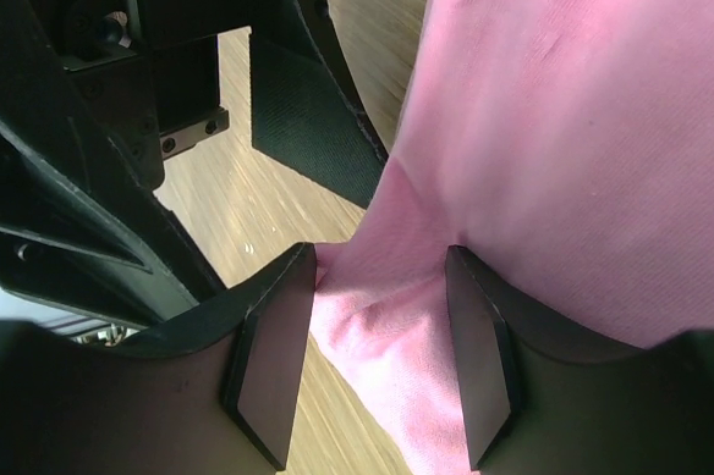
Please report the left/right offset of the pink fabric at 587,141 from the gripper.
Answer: right 4.9 centimetres
